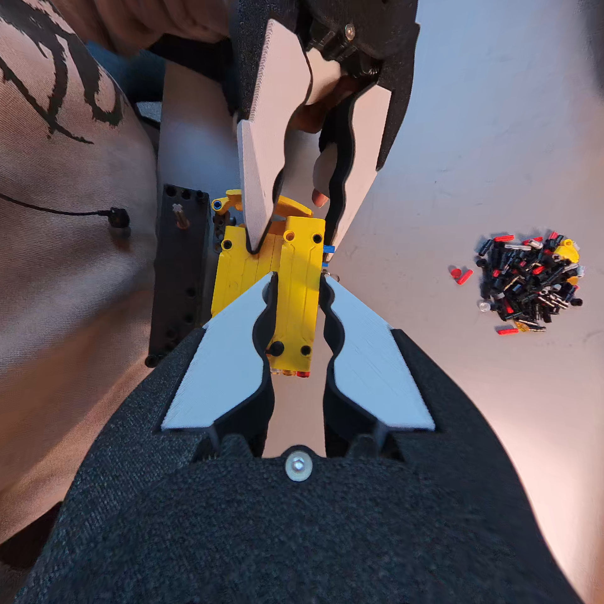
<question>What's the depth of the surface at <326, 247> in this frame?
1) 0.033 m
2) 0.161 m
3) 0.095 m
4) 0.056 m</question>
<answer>2</answer>
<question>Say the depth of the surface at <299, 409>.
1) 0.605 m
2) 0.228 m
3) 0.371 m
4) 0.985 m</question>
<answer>2</answer>
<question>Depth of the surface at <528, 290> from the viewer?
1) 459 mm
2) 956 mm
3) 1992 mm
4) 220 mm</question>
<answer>4</answer>
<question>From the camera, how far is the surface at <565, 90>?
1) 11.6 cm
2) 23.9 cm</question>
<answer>2</answer>
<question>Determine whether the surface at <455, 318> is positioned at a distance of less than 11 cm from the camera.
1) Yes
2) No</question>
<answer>2</answer>
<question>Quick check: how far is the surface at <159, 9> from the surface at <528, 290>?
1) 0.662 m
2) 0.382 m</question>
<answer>2</answer>
